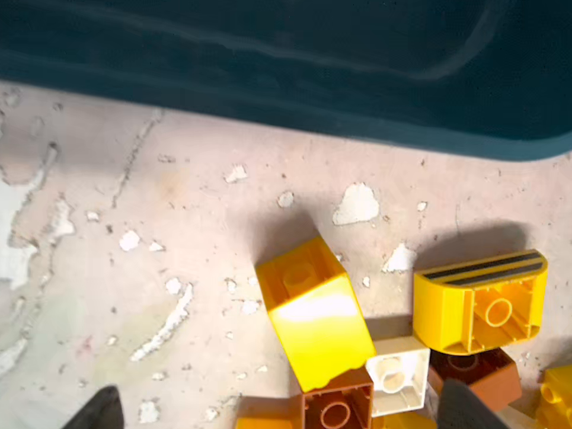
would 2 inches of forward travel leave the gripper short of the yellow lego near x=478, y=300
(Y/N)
Y.

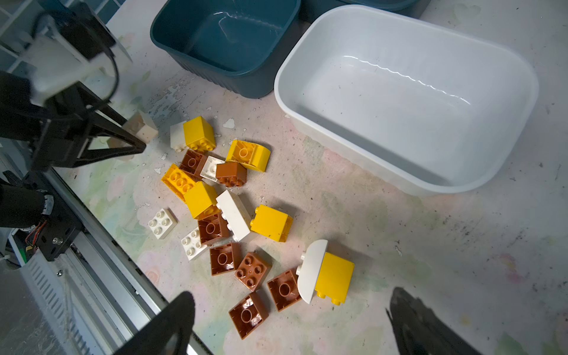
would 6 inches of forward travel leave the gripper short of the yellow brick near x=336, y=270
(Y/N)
N.

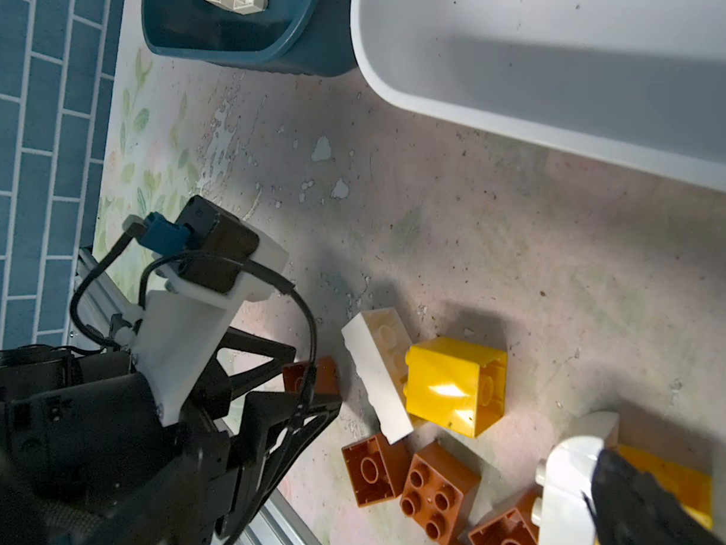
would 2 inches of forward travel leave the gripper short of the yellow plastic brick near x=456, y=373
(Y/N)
Y.

